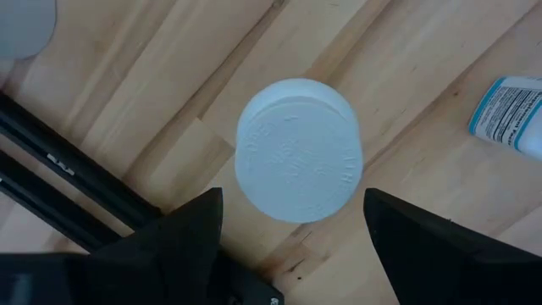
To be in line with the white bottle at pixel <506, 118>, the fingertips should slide 15 centimetres to the right.
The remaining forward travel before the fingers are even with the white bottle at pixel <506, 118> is 9 centimetres.
